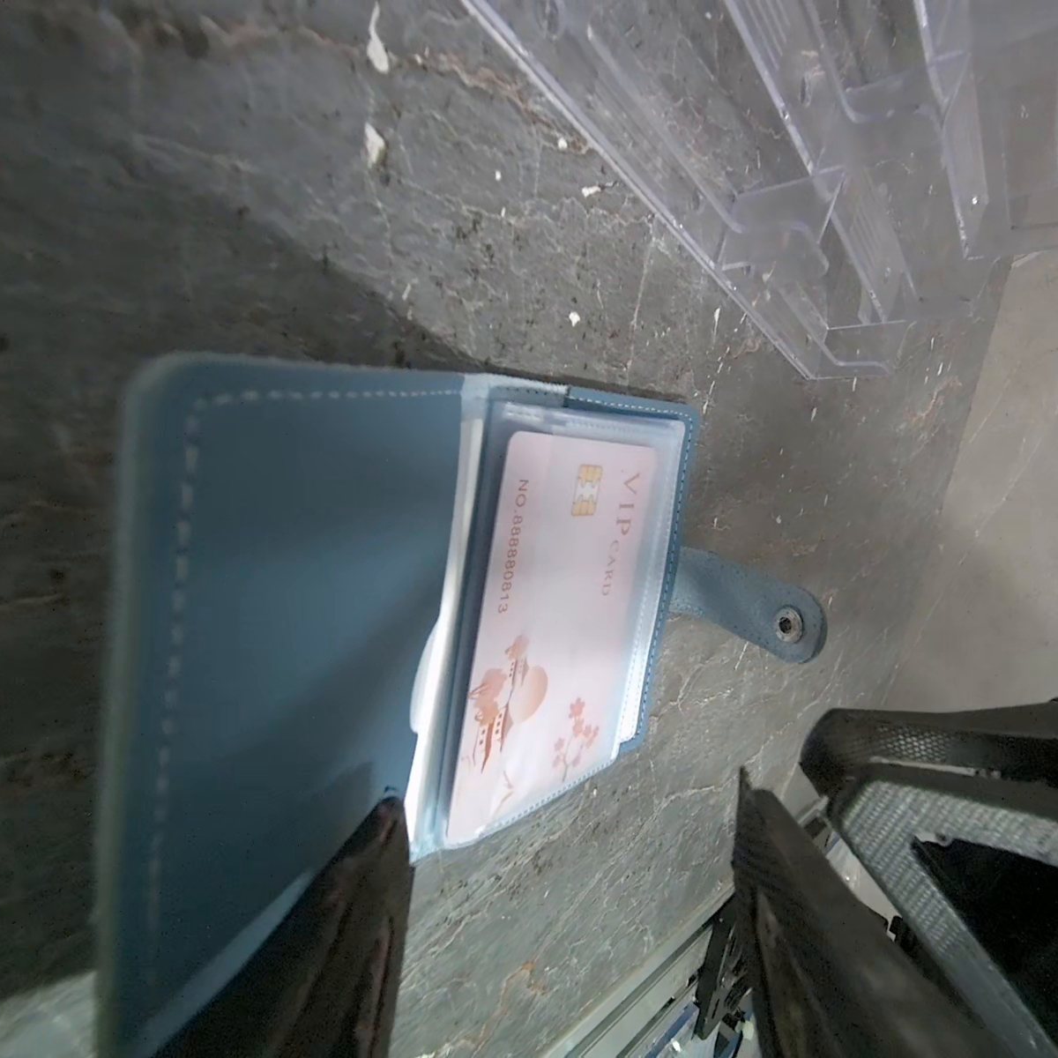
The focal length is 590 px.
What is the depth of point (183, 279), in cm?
8.0
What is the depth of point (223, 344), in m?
0.085
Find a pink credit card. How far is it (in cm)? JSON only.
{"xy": [552, 655], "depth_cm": 14.5}
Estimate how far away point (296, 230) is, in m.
0.089
